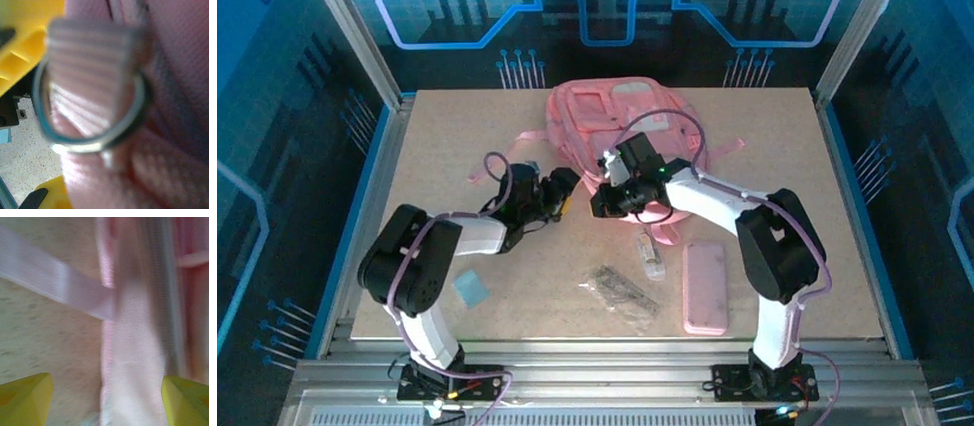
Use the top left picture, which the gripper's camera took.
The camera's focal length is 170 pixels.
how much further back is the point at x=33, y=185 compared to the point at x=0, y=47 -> 22.6 cm
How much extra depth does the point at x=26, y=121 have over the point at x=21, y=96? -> 14.2 cm
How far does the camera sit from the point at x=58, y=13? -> 5.4 cm
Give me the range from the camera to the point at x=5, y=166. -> 32.9 cm
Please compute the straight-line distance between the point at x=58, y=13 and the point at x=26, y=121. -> 26.1 cm
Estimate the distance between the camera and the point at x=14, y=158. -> 30.8 cm
